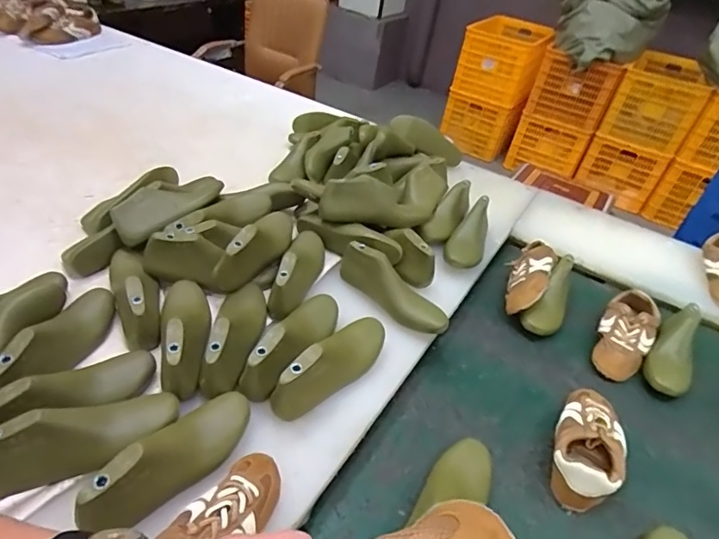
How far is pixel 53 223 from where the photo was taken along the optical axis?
3.027 feet

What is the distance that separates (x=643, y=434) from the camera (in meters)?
0.825

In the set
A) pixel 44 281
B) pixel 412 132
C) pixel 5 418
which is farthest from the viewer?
pixel 412 132

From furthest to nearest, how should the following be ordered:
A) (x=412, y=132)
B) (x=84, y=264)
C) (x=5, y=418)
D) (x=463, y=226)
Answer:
(x=412, y=132) → (x=463, y=226) → (x=84, y=264) → (x=5, y=418)

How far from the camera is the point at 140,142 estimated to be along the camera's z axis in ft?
4.357

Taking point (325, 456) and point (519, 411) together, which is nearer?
point (325, 456)

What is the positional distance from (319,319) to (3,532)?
52.3 centimetres

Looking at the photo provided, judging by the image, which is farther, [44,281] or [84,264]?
[84,264]

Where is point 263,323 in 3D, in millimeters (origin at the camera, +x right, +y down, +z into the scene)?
(-162, 90, 800)

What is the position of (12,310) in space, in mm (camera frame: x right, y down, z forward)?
(-494, 58, 654)

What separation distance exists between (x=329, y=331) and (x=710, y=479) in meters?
0.624

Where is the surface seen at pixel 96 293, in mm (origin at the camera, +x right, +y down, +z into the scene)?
(-424, 38, 752)

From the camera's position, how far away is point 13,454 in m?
0.517

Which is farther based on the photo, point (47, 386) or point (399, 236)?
point (399, 236)

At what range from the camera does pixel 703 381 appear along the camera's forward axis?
0.943m

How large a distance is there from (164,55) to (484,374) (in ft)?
4.696

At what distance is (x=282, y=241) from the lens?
3.007 ft

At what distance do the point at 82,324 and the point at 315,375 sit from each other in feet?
1.192

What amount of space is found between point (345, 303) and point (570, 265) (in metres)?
0.484

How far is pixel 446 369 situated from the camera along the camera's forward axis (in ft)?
2.806

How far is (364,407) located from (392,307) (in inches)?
7.70

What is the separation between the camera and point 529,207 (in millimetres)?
1255

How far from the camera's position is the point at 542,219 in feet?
4.058
